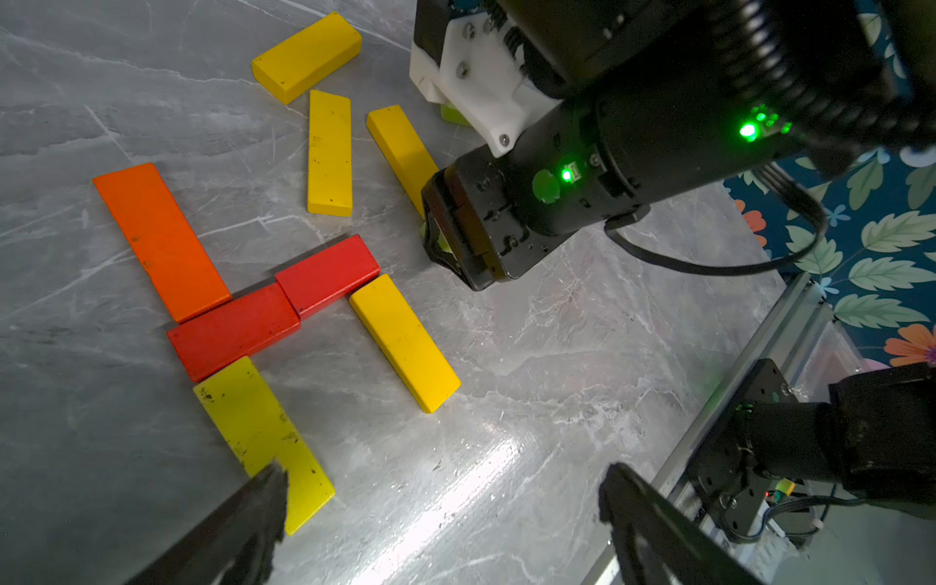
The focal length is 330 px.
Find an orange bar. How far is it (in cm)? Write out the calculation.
Position in the image: (193, 291)
Opposite edges: (122, 170), (204, 311)
Span in pixels = sqrt((204 - 122)^2 + (311 - 170)^2) = 163 px
Physical span: about 9.0 cm
Depth = focal length * physical span / span in pixels = 330 * 9.0 / 163 = 18.2 cm
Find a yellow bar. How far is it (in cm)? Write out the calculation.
Position in the image: (261, 435)
Opposite edges: (219, 371), (313, 514)
Span in pixels = sqrt((313 - 219)^2 + (514 - 371)^2) = 171 px
Physical span: about 8.8 cm
Depth = focal length * physical span / span in pixels = 330 * 8.8 / 171 = 17.0 cm
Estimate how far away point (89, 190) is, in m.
0.189
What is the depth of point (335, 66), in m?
0.272
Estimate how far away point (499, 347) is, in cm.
26.3
